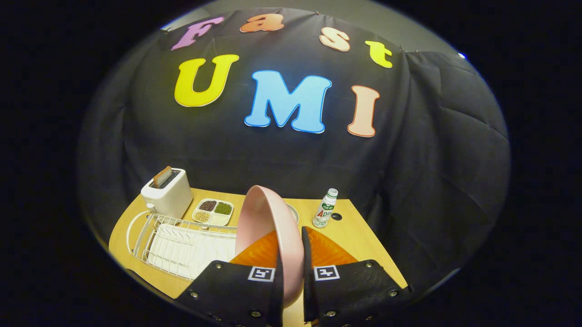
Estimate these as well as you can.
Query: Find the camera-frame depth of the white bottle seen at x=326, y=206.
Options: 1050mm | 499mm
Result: 499mm
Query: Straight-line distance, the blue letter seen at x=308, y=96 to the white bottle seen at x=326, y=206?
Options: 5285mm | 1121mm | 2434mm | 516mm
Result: 516mm
